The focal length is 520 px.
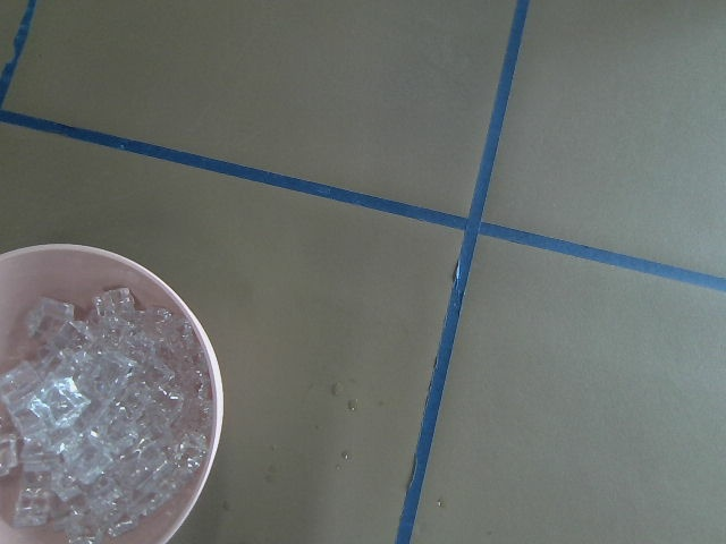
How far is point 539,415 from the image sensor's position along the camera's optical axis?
0.39 m

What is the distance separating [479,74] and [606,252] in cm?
17.6

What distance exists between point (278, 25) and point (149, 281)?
24.7cm

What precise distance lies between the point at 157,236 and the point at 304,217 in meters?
0.12

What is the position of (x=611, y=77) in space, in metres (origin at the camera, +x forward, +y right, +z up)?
(0.431, 0.204, 0.159)

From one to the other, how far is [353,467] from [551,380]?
16.3 centimetres

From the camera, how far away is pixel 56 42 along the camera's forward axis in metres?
0.44

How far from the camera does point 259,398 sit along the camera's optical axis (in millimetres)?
397

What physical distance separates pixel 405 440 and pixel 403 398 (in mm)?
31

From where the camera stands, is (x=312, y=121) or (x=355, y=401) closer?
(x=355, y=401)

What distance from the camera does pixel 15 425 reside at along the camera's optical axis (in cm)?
34.7

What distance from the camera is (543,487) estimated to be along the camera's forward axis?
1.271 ft

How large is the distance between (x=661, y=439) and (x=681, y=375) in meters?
0.05

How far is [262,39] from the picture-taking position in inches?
17.21

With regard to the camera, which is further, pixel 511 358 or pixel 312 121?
pixel 312 121

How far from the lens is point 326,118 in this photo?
0.43 meters

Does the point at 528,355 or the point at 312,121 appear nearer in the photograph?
the point at 528,355

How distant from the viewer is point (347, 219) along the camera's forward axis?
0.42 m

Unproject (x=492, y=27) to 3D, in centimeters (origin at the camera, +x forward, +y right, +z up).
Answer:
(43.7, 10.7, 20.3)

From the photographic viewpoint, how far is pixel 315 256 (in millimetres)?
412

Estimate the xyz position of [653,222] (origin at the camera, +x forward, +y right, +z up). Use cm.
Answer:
(41.4, 22.9, 3.8)
